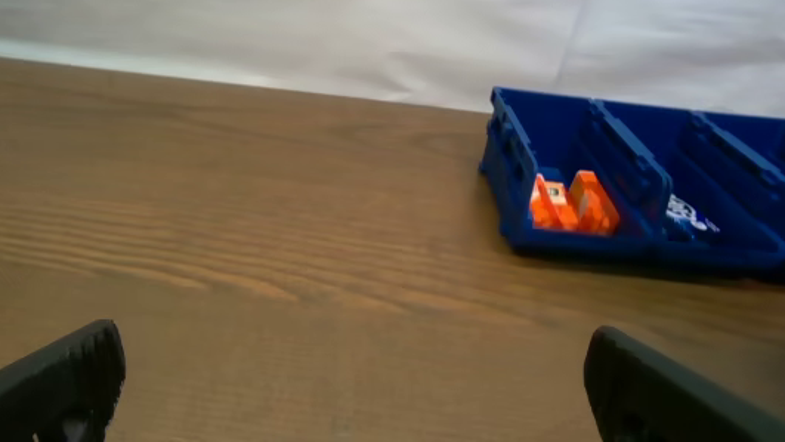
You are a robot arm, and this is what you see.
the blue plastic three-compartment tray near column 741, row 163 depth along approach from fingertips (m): 0.303
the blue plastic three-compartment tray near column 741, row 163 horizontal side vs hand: right
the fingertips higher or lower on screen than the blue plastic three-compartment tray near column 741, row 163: lower
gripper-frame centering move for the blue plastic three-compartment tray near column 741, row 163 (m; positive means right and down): 0.306, 0.090
